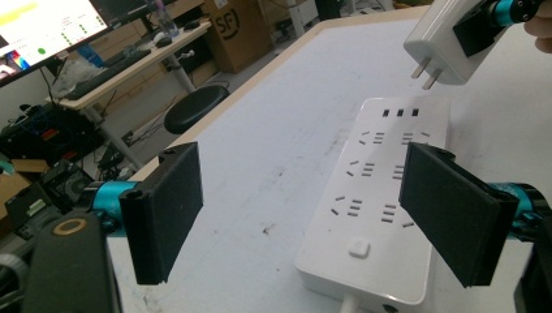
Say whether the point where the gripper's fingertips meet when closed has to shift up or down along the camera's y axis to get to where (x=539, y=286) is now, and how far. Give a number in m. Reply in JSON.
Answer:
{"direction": "down", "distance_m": 0.020}

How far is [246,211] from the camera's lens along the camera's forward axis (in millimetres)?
301

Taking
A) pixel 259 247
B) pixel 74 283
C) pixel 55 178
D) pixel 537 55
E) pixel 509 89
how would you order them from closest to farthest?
pixel 74 283 < pixel 259 247 < pixel 509 89 < pixel 537 55 < pixel 55 178

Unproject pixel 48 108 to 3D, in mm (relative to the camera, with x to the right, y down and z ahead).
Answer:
(-1751, -366, 2155)

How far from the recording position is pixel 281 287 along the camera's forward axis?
225mm

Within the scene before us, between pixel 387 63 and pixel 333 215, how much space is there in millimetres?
311

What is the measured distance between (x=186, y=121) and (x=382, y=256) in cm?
105.3

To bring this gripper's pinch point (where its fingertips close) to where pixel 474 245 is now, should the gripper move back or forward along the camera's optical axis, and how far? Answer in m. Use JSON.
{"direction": "back", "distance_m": 0.045}

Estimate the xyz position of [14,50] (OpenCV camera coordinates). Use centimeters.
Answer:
(-113.4, -46.1, 122.0)

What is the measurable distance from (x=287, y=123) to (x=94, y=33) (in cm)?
145.8

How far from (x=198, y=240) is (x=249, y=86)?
0.35 meters

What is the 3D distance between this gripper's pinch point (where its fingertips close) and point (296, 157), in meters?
0.23

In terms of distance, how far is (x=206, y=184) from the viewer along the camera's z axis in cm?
36.2

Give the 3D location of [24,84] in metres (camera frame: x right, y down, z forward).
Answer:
(-1.939, -0.556, 2.155)

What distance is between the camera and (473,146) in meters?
0.26

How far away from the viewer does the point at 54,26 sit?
128.1 centimetres

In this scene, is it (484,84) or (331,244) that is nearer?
(331,244)

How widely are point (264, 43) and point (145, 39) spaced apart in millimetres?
1341

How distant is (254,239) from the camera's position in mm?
270

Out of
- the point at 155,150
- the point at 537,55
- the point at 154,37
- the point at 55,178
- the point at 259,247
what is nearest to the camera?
the point at 259,247

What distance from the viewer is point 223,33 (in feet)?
8.00

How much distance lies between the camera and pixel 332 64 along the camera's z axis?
49.7cm

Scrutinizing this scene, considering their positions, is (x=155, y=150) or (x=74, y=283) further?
(x=155, y=150)

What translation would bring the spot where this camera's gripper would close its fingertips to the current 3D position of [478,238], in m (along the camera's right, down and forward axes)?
(0.039, 0.012, -0.046)

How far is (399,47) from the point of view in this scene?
46.0cm

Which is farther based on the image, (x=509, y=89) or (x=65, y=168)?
(x=65, y=168)

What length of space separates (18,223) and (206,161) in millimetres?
1262
